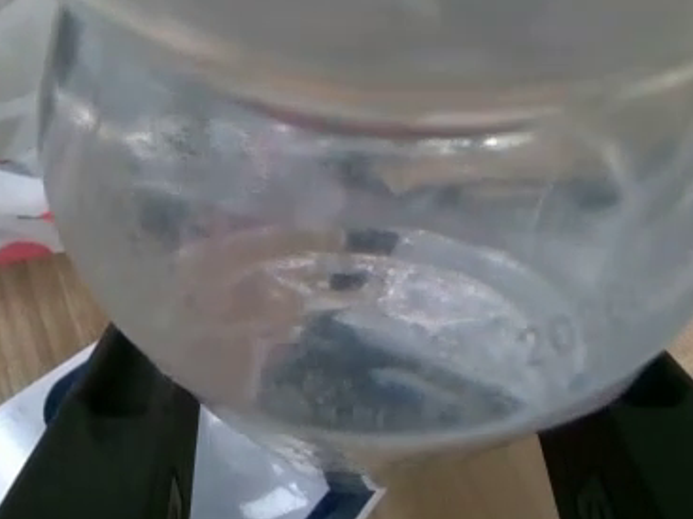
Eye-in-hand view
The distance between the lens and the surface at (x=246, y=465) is 16.8cm.
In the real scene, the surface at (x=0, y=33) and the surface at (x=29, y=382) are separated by 15.6cm, point to point.
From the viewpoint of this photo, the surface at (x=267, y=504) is 16.3cm away.
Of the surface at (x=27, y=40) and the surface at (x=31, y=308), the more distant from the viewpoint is the surface at (x=27, y=40).
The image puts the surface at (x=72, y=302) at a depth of 21.7cm.
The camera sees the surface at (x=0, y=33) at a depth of 25.1cm.
